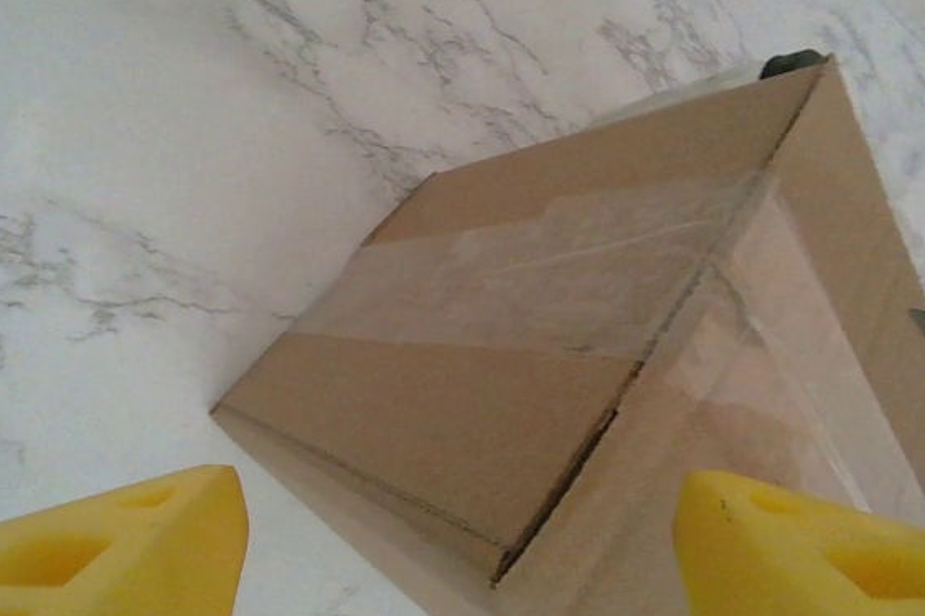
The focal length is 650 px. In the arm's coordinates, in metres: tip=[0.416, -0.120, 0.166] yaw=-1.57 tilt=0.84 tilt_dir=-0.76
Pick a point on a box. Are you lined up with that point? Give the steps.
Box: at (597, 313)
Where the gripper would land if it went straight down: (188, 405)
Gap right in the picture: about 0.036 m
Gap up in the picture: about 0.029 m
Picture right, in the arm's axes = (cos(yaw), sin(yaw)) = (cos(-1.57), sin(-1.57)) = (0.001, -1.000)
Picture up, in the arm's axes = (-sin(yaw), cos(yaw)) = (1.000, 0.001)
Move = gap right * picture right + gap up * picture up = 0.036 * (0.001, -1.000) + 0.029 * (1.000, 0.001) = (0.029, -0.036) m
Target = tip + move = (0.416, -0.120) + (0.029, -0.036) = (0.445, -0.156) m
Distance to move = sqrt(0.029^2 + (-0.036)^2) = 0.046 m
Lined up (within 0.02 m)? 0.046 >= 0.02, so no
